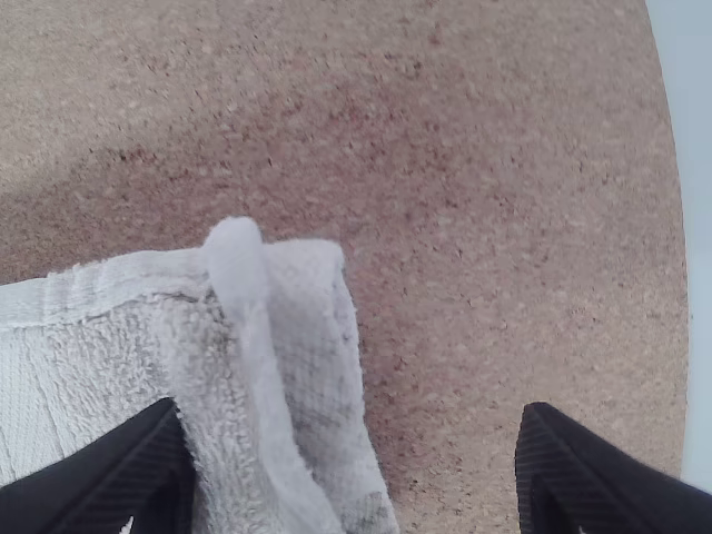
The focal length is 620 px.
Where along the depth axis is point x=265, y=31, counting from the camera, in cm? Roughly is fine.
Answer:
Maybe 13 centimeters.
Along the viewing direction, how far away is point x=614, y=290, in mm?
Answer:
Roughly 128 millimeters from the viewpoint.
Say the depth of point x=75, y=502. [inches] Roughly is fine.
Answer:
2 inches.
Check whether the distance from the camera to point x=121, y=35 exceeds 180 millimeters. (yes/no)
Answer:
no
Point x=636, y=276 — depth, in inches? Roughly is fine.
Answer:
The camera is 5 inches from point x=636, y=276.
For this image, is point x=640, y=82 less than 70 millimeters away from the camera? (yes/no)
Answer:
no
